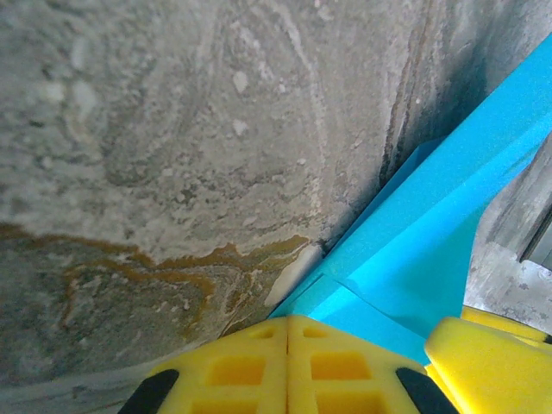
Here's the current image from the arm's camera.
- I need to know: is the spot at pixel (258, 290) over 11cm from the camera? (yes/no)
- No.
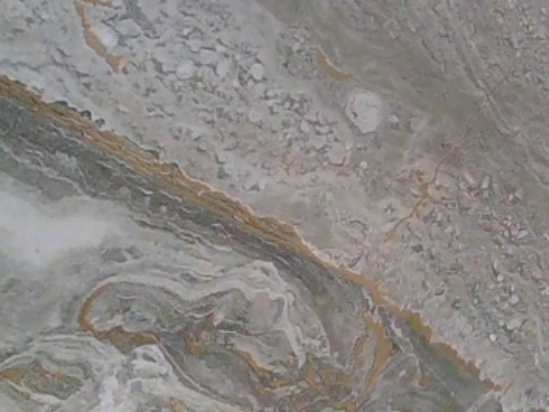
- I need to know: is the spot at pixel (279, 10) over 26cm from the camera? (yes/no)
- No.
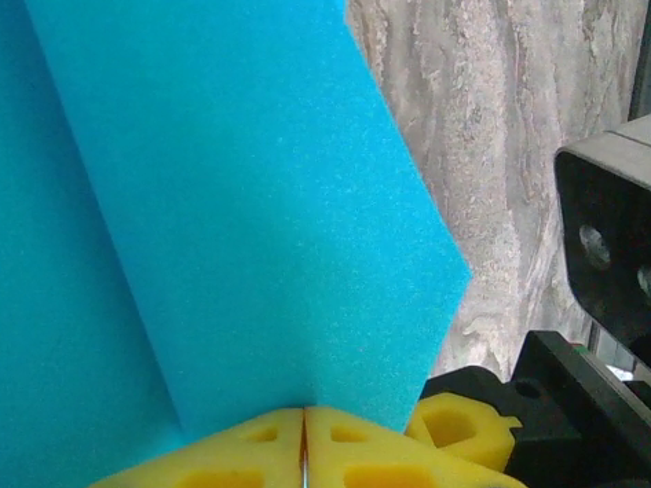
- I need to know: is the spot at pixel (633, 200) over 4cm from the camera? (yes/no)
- Yes.
